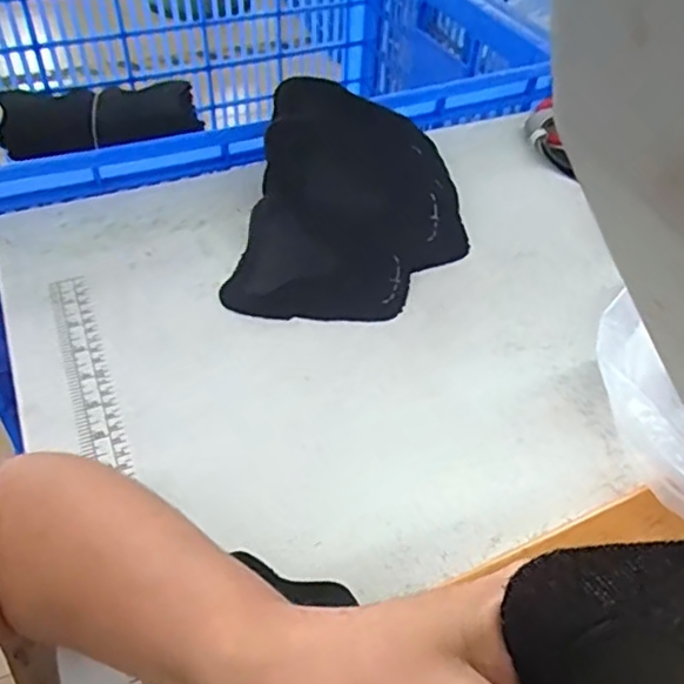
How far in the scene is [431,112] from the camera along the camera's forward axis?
753 mm

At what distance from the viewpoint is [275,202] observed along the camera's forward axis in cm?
57.0

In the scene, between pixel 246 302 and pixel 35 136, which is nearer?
pixel 246 302

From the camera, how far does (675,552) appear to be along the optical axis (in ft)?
0.507

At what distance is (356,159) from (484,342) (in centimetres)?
18.2

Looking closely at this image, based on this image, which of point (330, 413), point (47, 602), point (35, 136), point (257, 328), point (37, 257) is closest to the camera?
point (47, 602)

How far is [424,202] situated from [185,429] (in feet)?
0.873

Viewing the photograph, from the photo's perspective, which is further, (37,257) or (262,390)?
(37,257)

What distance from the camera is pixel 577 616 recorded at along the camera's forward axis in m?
0.157

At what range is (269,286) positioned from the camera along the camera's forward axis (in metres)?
0.532

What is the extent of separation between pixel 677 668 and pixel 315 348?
1.164 feet

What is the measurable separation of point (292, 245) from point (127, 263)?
131mm

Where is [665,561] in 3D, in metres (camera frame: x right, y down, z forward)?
(0.071, 0.048, 0.155)

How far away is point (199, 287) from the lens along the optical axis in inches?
21.17

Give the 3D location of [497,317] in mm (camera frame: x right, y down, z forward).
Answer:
(114, -18, 521)

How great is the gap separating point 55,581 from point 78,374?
215 mm

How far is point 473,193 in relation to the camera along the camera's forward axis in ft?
2.108

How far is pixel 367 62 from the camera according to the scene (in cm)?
125.0

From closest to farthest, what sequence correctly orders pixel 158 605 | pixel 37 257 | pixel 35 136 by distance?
pixel 158 605
pixel 37 257
pixel 35 136

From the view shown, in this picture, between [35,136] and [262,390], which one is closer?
[262,390]

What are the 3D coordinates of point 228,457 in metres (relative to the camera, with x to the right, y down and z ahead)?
(-0.068, 0.070, 0.426)

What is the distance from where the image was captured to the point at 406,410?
1.490 ft
